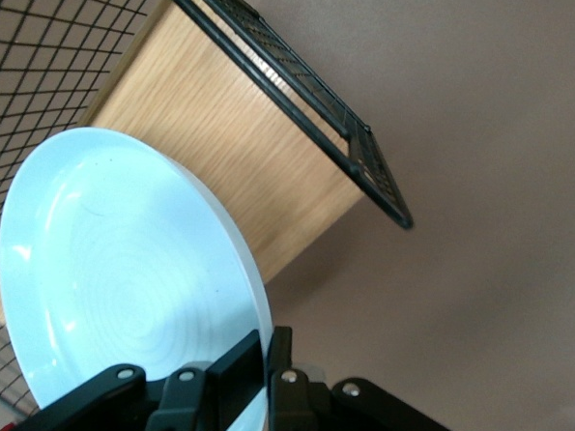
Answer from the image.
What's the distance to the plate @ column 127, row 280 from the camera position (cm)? approx. 20.8 cm
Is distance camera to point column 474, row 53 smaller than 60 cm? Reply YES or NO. YES
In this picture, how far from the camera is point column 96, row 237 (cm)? approx. 20.9 cm
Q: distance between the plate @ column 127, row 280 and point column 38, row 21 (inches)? approx. 12.7 in
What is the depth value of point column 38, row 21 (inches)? approx. 14.6 in
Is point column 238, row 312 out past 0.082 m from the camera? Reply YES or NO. YES
